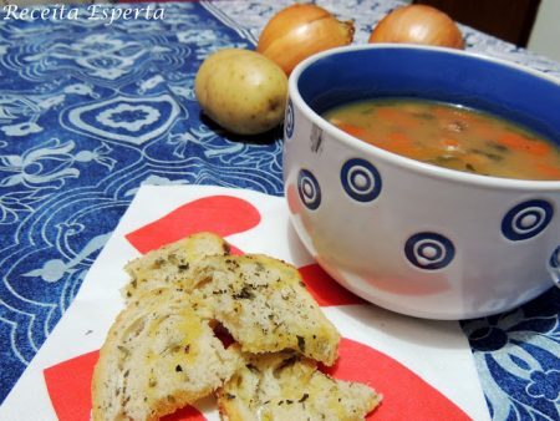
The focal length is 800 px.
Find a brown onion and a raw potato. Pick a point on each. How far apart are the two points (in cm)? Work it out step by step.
Brown onion: at (301, 34), depth: about 61.2 cm
Raw potato: at (242, 91), depth: about 54.8 cm
Offset in the image plane: about 6.8 cm
Depth offset = 61.2 - 54.8 = 6.4 cm
Distance = sqrt(offset in the image plane^2 + depth offset^2) = sqrt(6.8^2 + 6.4^2) = 9.3 cm
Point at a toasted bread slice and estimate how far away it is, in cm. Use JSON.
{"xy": [266, 307], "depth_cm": 37.1}
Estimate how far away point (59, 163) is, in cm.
51.6
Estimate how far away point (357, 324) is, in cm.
39.4
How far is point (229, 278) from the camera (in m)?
0.379
